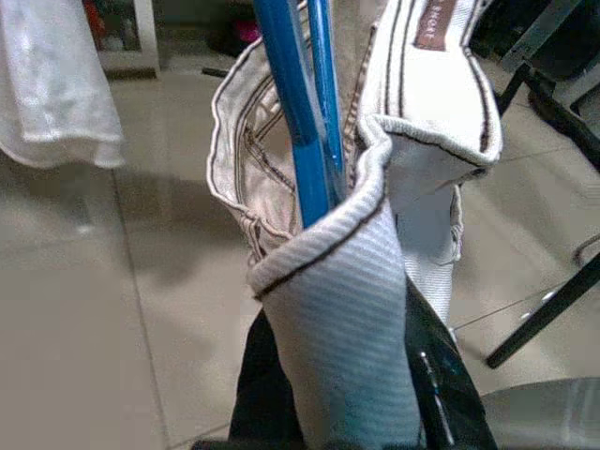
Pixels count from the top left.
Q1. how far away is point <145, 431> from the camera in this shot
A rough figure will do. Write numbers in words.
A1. seven hundred one millimetres

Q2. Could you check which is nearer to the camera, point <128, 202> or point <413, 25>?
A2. point <413, 25>

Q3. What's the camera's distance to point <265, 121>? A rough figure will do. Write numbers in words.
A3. one hundred forty-three millimetres

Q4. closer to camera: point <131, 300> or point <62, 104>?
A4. point <62, 104>

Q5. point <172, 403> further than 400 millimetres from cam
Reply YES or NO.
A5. YES

